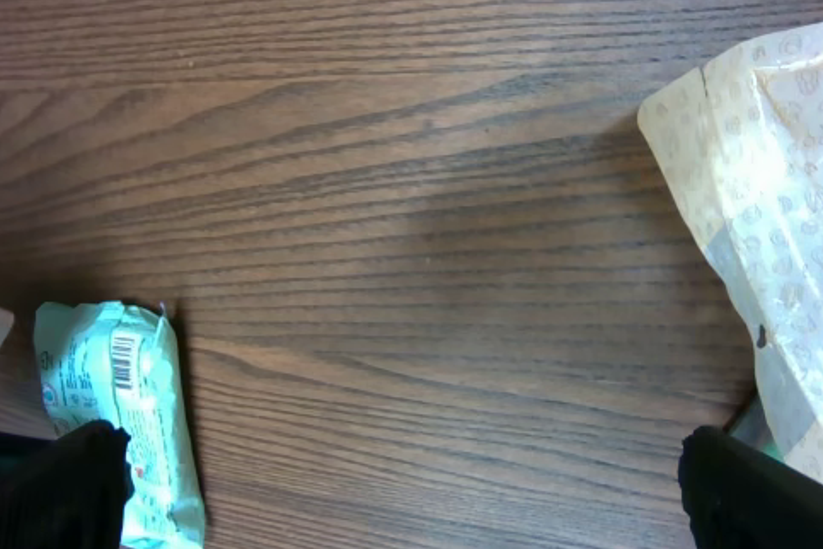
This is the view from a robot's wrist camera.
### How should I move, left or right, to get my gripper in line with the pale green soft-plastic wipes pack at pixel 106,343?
left

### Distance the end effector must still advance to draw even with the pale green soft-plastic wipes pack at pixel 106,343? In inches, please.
5.4

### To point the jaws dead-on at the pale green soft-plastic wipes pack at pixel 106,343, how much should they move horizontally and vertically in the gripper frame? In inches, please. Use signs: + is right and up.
-5.6, -2.8

